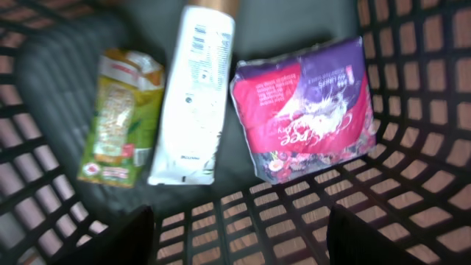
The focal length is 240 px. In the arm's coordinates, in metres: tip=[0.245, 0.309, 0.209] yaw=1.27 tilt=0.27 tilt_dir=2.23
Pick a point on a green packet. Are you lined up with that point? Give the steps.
Green packet: at (120, 139)
Where the gripper would land: (211, 130)
Gap right in the picture ≈ -0.088 m
Gap up in the picture ≈ -0.005 m
Picture right, in the arm's axes = (cos(yaw), sin(yaw)) = (cos(1.27), sin(1.27)) = (0.296, 0.955)
Picture up, in the arm's axes = (-sin(yaw), cos(yaw)) = (-0.955, 0.296)
Move = gap right × picture right + gap up × picture up = -0.088 × (0.296, 0.955) + (-0.005) × (-0.955, 0.296) = (-0.021, -0.086) m
Target = tip + move = (0.245, 0.309) + (-0.021, -0.086) = (0.224, 0.223) m
Length of the move = √((-0.021)² + (-0.086)²) = 0.089 m
Lined up (within 0.02 m)? 0.089 ≥ 0.02, so no
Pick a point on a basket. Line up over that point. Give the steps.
Basket: at (241, 221)
Where the gripper would land: (211, 130)
Gap right in the picture ≈ 0.027 m
Gap up in the picture ≈ -0.087 m
Picture right, in the arm's axes = (cos(yaw), sin(yaw)) = (cos(1.27), sin(1.27)) = (0.296, 0.955)
Picture up, in the arm's axes = (-sin(yaw), cos(yaw)) = (-0.955, 0.296)
Move = gap right × picture right + gap up × picture up = 0.027 × (0.296, 0.955) + (-0.087) × (-0.955, 0.296) = (0.091, 0.000) m
Target = tip + move = (0.245, 0.309) + (0.091, 0.000) = (0.336, 0.309) m
Length of the move = √(0.091² + 0.000²) = 0.091 m
Lined up before the move (within 0.02 m)? 0.091 ≥ 0.02, so no
